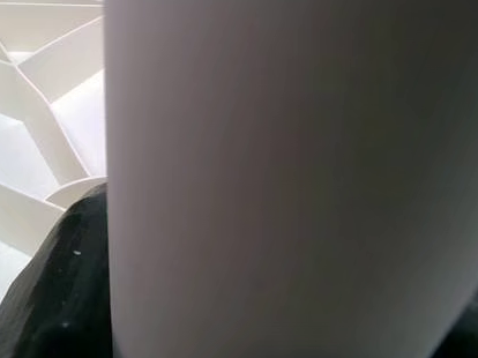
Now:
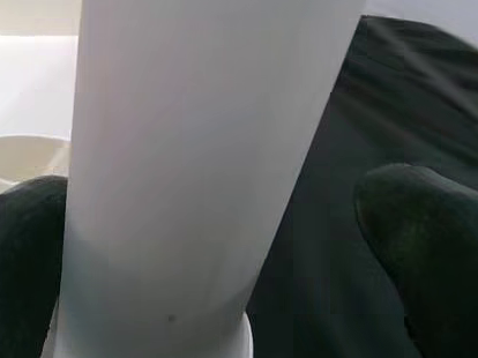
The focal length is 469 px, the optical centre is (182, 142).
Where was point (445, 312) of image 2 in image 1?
on the gripper
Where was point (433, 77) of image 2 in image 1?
out of view
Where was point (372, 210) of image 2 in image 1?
on the gripper
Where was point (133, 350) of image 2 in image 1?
out of view
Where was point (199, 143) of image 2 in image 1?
out of view
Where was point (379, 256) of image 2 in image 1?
on the gripper
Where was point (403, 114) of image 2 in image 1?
out of view
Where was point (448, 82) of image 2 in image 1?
out of view
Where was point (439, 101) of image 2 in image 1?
out of view
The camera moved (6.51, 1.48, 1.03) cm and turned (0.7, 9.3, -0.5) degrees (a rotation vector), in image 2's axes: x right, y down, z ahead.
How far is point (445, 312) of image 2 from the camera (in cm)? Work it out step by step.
Same point in image 1: it moves with the camera, so can't triangulate
Estimated depth ≈ 6.8 cm
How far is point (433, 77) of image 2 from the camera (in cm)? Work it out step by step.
Same point in image 1: out of view, so can't triangulate
Estimated depth ≈ 39.2 cm
